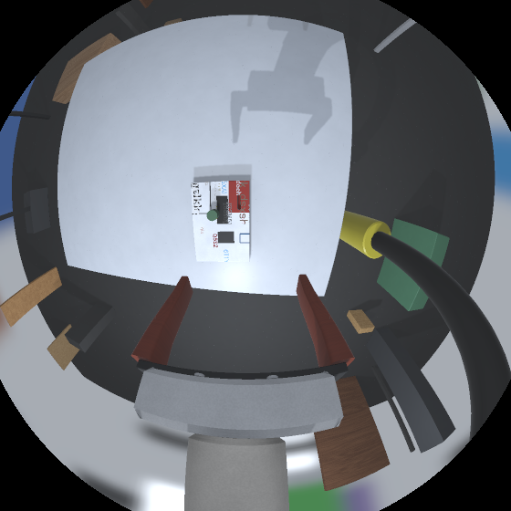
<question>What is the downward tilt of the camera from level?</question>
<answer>69 degrees.</answer>
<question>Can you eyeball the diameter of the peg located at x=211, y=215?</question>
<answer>2 centimeters.</answer>
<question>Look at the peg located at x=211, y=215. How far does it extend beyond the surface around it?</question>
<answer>2 centimeters.</answer>
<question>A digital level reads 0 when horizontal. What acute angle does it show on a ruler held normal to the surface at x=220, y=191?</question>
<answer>90 degrees.</answer>
